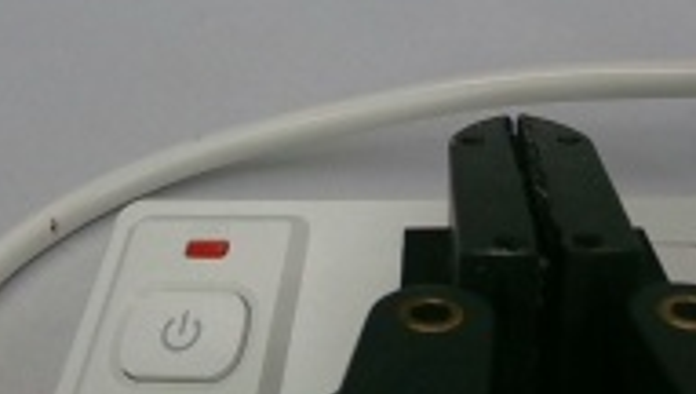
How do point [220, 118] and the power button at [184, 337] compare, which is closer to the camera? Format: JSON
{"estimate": "power button at [184, 337]"}
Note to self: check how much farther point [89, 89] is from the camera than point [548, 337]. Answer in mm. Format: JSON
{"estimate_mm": 111}
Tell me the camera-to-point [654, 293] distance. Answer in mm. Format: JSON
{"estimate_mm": 70}
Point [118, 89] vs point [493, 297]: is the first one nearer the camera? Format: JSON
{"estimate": false}
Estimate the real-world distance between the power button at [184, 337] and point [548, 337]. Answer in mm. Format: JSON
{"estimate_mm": 58}
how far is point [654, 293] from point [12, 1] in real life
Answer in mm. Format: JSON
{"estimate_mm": 191}
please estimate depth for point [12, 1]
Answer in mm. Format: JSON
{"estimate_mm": 212}
